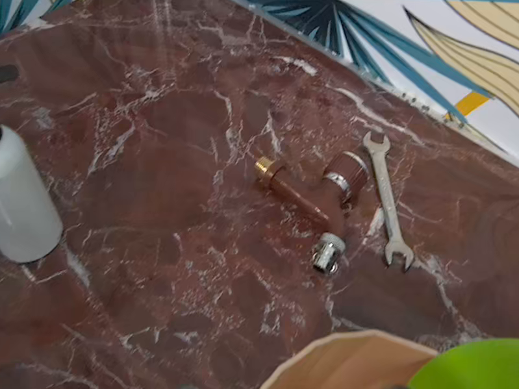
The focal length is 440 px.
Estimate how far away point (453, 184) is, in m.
0.46
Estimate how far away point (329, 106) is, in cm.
50.4
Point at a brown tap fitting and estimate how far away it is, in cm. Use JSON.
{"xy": [320, 199], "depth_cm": 39.7}
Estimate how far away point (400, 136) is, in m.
0.49
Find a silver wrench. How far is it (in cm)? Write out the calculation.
Pixel: (372, 145)
Opposite edges: (376, 142), (398, 253)
Size in pixels = sqrt((398 - 376)^2 + (253 - 142)^2) = 113 px
Physical size ≈ 11.7 cm
Distance from the camera = focal length * physical size / size in pixels = 440 * 11.7 / 113 = 45.6 cm
